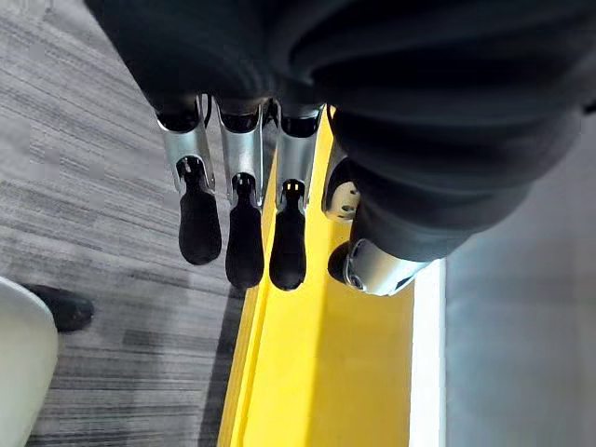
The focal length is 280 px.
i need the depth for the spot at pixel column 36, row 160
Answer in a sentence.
The camera's distance to the spot at pixel column 36, row 160 comes out to 49.0cm.

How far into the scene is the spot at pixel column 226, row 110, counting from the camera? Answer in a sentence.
The depth at the spot at pixel column 226, row 110 is 9.2cm.

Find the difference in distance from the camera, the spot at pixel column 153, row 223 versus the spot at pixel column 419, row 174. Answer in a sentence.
The spot at pixel column 153, row 223 sits deeper in the scene than the spot at pixel column 419, row 174, by 52.4cm.

